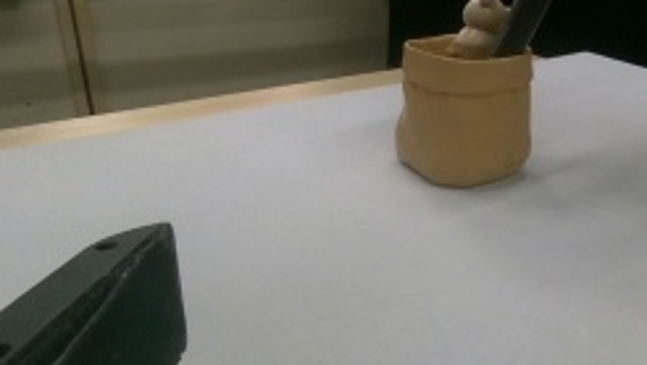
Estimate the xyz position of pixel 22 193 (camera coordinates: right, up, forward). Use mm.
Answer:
(-159, -6, 326)

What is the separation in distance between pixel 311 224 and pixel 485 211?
0.318 ft

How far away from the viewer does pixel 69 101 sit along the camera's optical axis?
145.3 cm

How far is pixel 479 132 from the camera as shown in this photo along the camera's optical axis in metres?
0.320

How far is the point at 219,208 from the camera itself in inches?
12.28

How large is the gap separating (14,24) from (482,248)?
1.343 m

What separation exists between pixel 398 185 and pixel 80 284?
27.5 centimetres

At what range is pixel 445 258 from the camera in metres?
0.268

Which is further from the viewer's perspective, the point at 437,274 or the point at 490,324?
the point at 437,274

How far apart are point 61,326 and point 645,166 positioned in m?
0.390

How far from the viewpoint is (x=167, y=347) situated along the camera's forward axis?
88 millimetres

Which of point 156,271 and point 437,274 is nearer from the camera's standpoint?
point 156,271

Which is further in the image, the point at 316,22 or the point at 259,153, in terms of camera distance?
the point at 316,22

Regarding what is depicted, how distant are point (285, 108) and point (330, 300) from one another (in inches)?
9.38

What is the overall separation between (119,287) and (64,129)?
16.70 inches

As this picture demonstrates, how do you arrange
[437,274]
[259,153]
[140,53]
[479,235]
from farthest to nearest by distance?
[140,53] > [259,153] > [479,235] > [437,274]

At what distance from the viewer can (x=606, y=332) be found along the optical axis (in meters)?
0.220

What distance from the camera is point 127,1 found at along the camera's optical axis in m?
1.428

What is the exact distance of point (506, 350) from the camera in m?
0.212

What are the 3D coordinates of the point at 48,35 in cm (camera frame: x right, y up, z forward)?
(-60.9, 32.8, 137.5)

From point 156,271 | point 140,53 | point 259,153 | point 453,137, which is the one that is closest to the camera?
point 156,271

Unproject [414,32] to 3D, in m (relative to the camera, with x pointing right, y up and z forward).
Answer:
(0.235, 0.381, 1.455)

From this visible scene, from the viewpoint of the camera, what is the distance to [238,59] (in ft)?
5.308
